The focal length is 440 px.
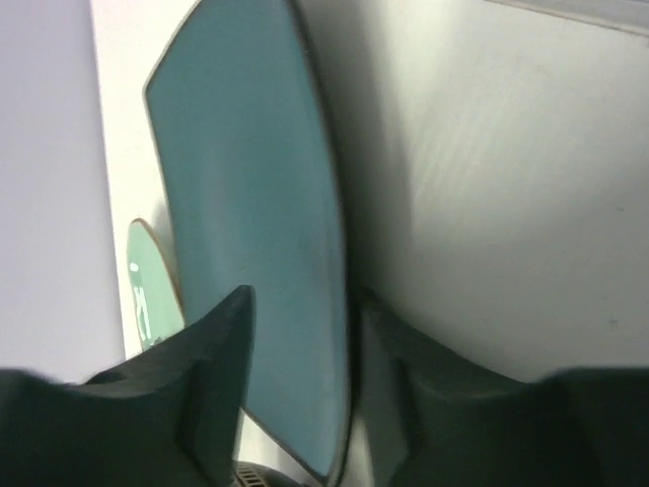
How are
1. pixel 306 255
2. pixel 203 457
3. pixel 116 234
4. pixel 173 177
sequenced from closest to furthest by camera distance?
pixel 203 457 < pixel 306 255 < pixel 173 177 < pixel 116 234

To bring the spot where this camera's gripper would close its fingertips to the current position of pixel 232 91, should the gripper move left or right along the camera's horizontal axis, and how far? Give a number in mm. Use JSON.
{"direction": "left", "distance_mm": 27}

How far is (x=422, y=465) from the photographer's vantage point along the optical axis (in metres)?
0.064

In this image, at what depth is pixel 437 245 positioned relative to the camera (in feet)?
0.391

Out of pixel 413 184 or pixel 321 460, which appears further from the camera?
pixel 321 460

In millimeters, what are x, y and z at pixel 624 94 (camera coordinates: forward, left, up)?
(78, -53, 26)

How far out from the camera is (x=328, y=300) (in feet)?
0.471

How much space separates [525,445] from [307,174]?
11.0cm

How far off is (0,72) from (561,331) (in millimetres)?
592

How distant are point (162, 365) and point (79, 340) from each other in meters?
0.756

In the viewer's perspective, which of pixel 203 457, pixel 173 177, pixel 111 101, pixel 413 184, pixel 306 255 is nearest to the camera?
pixel 203 457

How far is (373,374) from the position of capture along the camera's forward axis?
105 mm

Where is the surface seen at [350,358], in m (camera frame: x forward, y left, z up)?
(0.144, -0.008, -0.037)

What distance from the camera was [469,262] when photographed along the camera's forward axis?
112 millimetres

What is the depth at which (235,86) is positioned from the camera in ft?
0.525

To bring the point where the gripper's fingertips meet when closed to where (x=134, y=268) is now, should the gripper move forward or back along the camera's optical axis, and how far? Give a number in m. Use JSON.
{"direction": "forward", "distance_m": 0.265}

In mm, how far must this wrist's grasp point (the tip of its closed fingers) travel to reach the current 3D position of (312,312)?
7

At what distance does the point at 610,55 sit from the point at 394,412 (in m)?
0.074

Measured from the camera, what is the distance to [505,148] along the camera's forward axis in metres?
0.098

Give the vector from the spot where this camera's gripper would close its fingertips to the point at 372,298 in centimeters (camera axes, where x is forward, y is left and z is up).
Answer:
(-1.9, -2.1, 0.2)

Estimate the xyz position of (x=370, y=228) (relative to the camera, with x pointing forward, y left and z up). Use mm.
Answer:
(141, -15, 5)

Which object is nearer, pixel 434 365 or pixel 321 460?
pixel 434 365

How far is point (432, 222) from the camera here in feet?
0.393

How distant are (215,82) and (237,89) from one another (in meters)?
0.017

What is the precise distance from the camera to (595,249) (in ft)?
0.283

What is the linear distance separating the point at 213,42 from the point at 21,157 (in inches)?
19.35

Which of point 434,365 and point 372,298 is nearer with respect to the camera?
point 434,365
